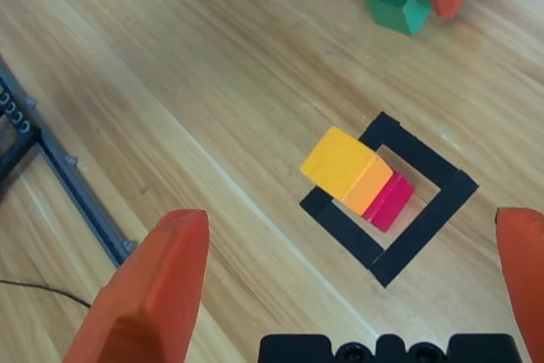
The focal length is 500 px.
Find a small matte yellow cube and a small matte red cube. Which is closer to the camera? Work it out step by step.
Small matte yellow cube: pixel (347, 168), depth ≈ 31.8 cm
Small matte red cube: pixel (394, 196), depth ≈ 35.8 cm
Compare the depths: 31.8 < 35.8
Closer to the camera: small matte yellow cube
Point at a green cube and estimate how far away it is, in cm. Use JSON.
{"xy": [403, 12], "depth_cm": 38.9}
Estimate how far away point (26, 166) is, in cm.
55.2
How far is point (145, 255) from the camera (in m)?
0.114
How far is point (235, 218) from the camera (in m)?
0.435
